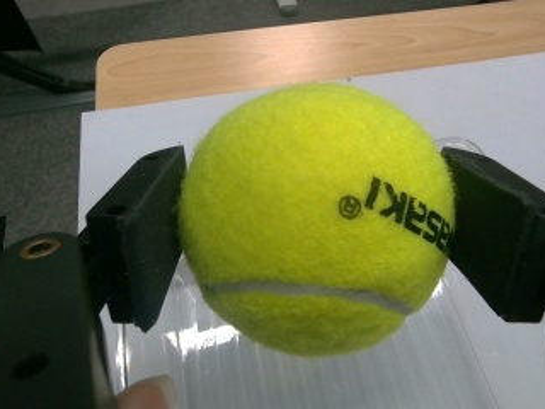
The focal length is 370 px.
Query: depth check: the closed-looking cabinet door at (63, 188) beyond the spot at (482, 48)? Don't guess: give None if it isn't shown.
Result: None
